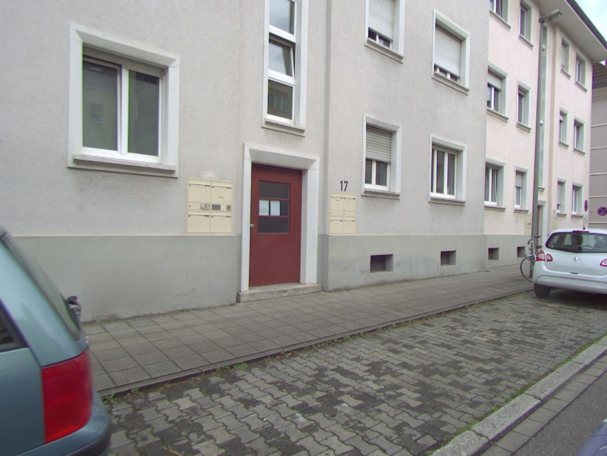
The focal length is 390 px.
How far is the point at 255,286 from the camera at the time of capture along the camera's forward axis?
695 centimetres

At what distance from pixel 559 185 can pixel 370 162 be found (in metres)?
12.8

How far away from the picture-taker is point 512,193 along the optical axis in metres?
14.2

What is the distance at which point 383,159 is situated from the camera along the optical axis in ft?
29.7

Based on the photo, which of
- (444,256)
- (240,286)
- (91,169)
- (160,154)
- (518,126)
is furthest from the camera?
(518,126)

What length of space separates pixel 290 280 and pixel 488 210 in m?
8.53

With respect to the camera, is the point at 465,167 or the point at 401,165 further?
the point at 465,167

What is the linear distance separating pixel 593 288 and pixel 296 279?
5571mm

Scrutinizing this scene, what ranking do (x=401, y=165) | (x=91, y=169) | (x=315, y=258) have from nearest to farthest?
1. (x=91, y=169)
2. (x=315, y=258)
3. (x=401, y=165)

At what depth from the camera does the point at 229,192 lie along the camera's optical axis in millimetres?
6248

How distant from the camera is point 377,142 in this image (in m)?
8.87

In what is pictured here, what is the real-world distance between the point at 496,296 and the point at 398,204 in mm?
2778

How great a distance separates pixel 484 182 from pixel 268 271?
809cm

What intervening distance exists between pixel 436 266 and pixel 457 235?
1325mm

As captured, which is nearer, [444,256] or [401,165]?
[401,165]

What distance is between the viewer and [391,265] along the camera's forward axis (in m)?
9.06

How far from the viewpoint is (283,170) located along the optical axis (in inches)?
289

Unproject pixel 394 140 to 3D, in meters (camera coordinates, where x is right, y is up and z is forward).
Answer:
(2.13, 1.96, 9.19)

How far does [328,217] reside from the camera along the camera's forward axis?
7.72m

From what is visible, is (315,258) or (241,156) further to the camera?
(315,258)

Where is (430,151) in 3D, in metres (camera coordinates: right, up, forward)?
(3.21, 1.87, 9.97)

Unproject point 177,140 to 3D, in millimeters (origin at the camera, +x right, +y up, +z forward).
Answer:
(-1824, 1206, 5653)

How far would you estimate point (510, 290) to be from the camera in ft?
28.6
